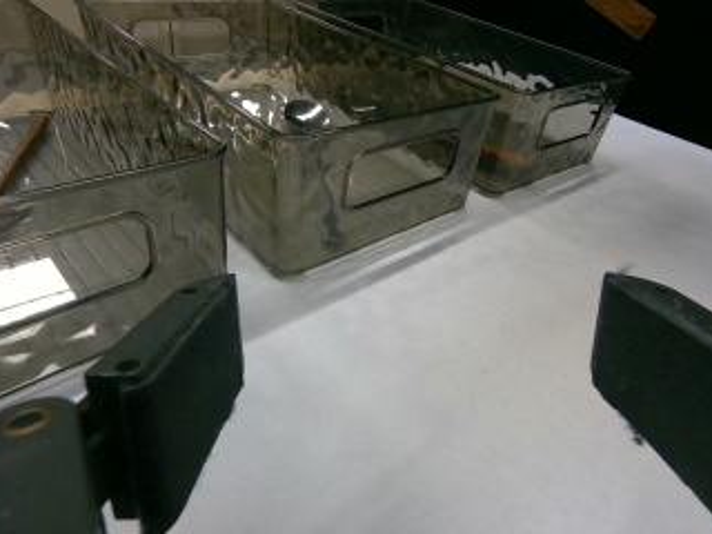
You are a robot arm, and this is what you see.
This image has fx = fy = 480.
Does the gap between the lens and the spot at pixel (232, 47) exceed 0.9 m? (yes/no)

no

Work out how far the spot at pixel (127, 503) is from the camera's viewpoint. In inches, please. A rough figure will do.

Somewhere near 3 in.

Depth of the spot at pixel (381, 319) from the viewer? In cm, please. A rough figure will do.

23 cm from the camera.

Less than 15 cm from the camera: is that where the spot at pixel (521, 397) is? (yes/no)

no

